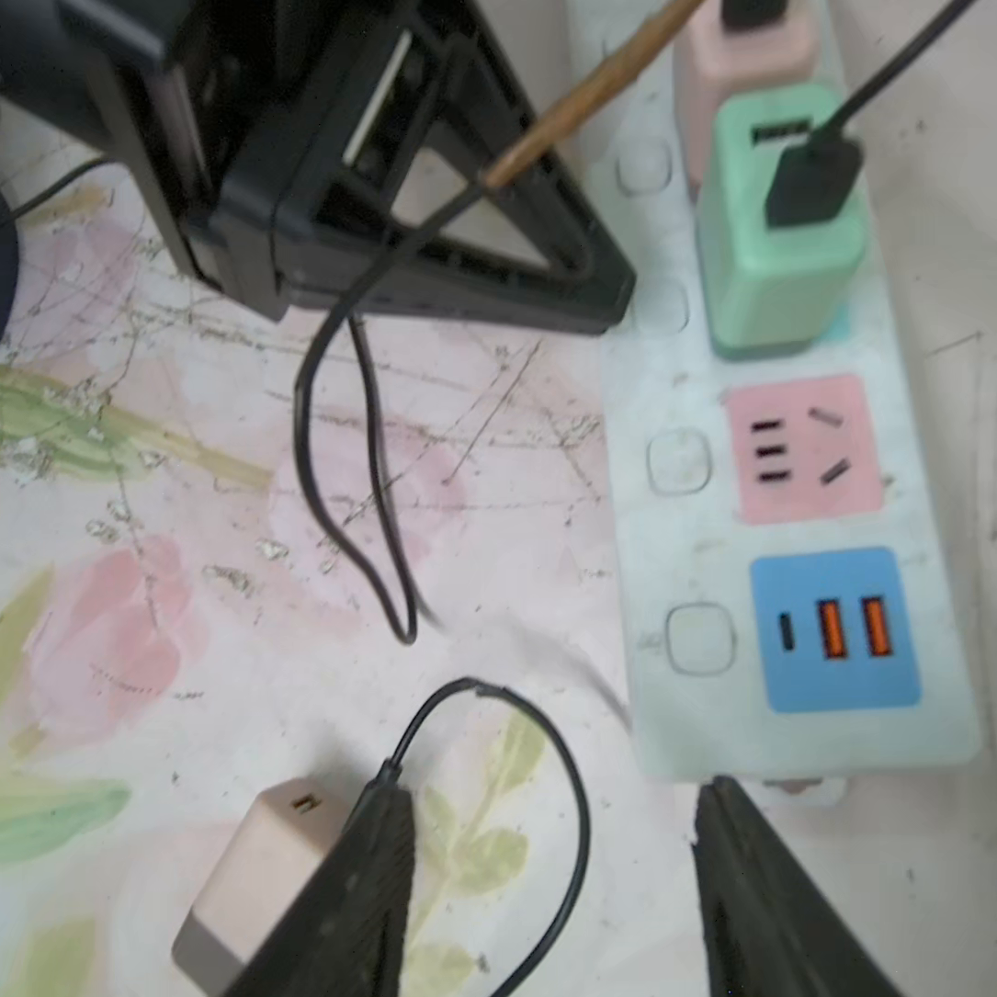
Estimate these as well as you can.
If you packed items into a bag while scanning the picture left to right, would the beige adapter at pixel 255,878 go in after the power strip?
[a] yes
[b] no
b
Ignoring the half of the frame that the power strip is in, which half remains to look at, left or right?
[a] left
[b] right
a
If I rotate the picture 270 degrees clockwise, is the gripper below or above the green adapter at pixel 780,237?
[a] below
[b] above
a
If a curtain were drawn across the photo starting from the left edge, would the green adapter at pixel 780,237 be hidden before the centre is?
[a] no
[b] yes
a
To back away from the beige adapter at pixel 255,878, should the gripper move toward the left or right side of the image?
[a] right
[b] left
a
